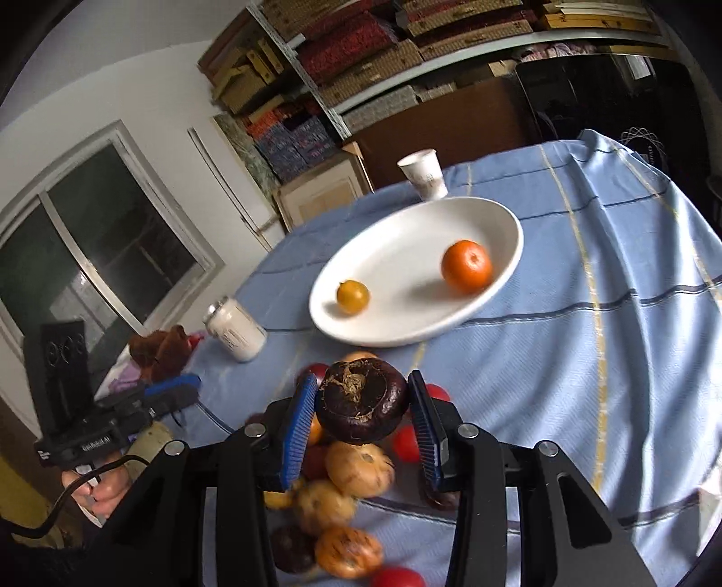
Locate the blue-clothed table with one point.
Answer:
(609, 361)

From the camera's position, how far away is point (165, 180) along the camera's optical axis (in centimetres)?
110.0

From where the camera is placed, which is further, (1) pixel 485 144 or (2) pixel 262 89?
(2) pixel 262 89

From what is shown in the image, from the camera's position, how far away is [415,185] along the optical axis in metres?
0.462

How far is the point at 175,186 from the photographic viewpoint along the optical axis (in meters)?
1.154

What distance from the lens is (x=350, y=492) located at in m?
0.147

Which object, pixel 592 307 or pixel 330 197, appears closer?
pixel 592 307

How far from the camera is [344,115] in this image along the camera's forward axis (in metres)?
1.183

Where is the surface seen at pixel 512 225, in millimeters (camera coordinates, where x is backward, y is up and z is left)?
(-249, 85, -154)

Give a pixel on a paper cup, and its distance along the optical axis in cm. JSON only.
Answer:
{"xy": [424, 179], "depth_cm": 44.1}

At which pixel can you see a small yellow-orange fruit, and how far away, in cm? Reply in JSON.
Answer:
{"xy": [352, 296], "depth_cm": 29.9}

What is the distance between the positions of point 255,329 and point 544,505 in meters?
0.394

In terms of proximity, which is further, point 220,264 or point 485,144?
point 220,264

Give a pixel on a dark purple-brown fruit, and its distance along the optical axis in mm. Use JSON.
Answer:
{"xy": [361, 404], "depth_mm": 114}

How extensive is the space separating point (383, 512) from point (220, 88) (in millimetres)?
1998

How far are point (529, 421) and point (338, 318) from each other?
222 mm

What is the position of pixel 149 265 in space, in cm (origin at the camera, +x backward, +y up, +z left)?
(-115.6, 22.9, 114.5)

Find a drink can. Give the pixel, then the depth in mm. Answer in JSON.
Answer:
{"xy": [235, 330], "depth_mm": 356}

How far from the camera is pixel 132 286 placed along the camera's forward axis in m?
1.070

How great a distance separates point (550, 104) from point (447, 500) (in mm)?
1270

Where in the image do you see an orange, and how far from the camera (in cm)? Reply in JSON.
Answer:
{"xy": [466, 267], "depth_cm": 22.4}

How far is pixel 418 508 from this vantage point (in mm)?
142

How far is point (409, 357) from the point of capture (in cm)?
24.3
